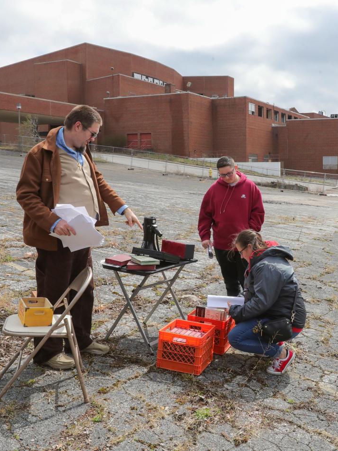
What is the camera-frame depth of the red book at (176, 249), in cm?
443.8
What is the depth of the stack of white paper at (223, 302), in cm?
439.5
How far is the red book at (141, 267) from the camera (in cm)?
413.3
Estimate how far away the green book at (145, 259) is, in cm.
412.1
